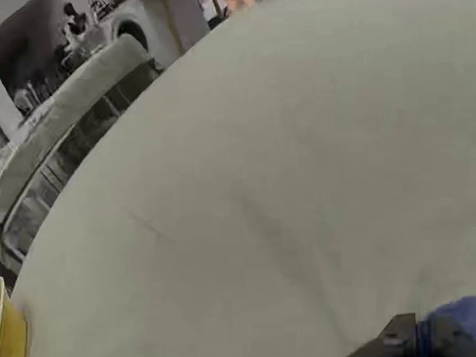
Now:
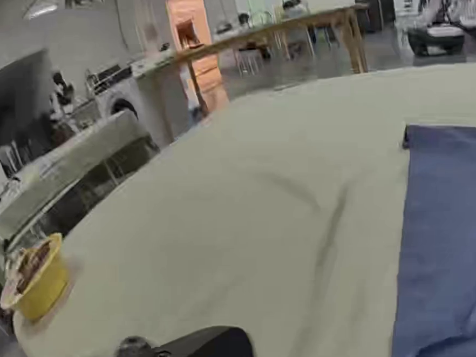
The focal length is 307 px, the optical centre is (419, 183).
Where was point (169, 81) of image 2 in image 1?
out of view
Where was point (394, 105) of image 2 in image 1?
[469, 37]
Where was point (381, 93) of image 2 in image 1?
[442, 11]
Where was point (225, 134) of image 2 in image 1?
[211, 73]
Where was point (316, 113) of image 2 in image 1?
[340, 40]
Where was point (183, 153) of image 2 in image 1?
[159, 105]
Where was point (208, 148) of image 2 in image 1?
[185, 99]
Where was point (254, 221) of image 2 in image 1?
[216, 331]
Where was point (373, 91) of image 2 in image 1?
[430, 6]
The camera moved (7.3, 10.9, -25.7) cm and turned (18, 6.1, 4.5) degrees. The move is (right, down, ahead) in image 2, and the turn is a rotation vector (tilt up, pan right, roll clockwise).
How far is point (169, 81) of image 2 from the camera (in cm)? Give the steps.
Same point in image 1: out of view, so can't triangulate
Estimated depth ≈ 187.6 cm
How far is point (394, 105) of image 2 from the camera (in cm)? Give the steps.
Same point in image 1: (469, 37)
Lens distortion: too large to triangulate
Estimated depth ≈ 70.6 cm
